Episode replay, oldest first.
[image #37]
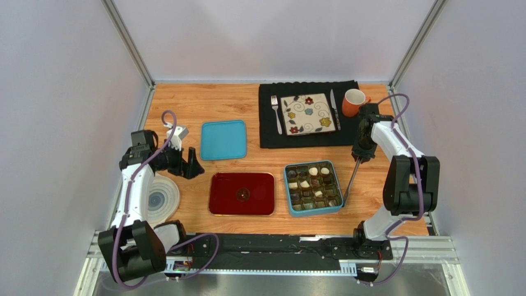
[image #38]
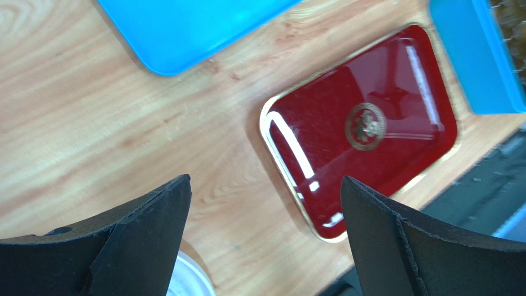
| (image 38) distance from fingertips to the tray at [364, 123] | 20.2 cm |
